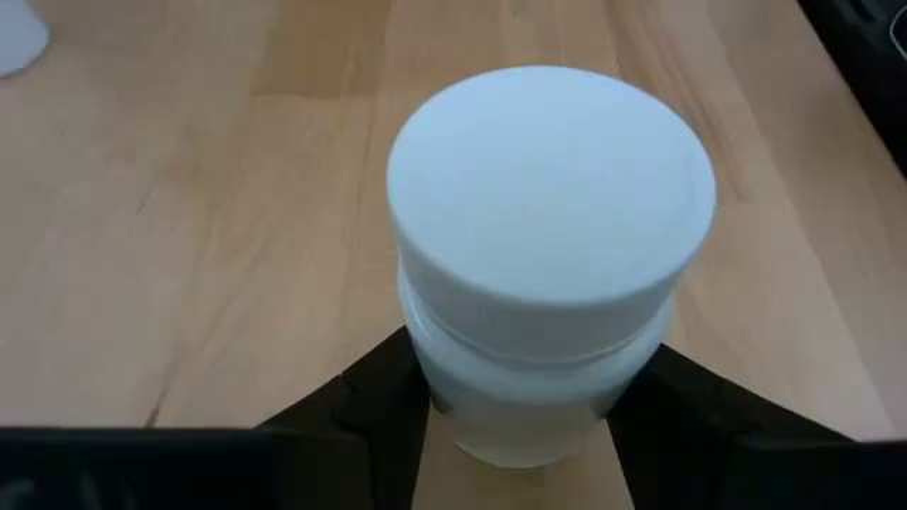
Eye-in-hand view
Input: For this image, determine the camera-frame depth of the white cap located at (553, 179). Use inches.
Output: 2.1 in
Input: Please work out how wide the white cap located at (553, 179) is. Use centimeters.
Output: 3.5 cm
